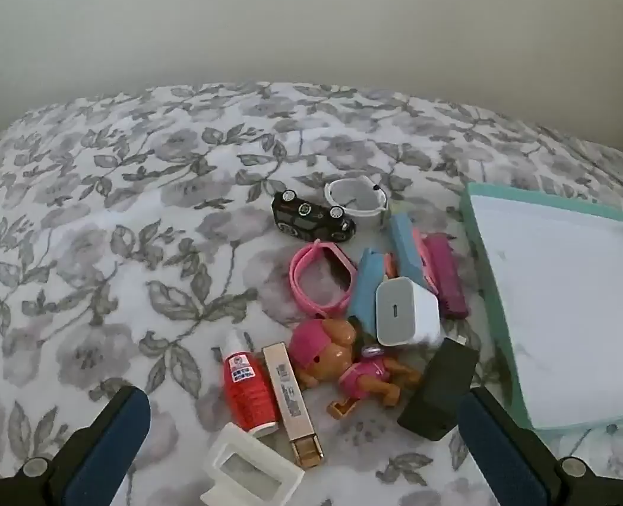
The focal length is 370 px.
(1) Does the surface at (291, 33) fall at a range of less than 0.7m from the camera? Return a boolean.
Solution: True
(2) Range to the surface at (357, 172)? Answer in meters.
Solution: Around 0.369m.
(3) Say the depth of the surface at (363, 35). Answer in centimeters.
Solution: Around 49.1cm.
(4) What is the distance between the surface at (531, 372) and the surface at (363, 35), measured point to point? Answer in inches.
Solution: Around 19.9in.
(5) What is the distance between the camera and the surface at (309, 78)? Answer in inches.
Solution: Around 21.7in.
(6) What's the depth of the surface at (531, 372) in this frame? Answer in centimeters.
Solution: Around 22.5cm.
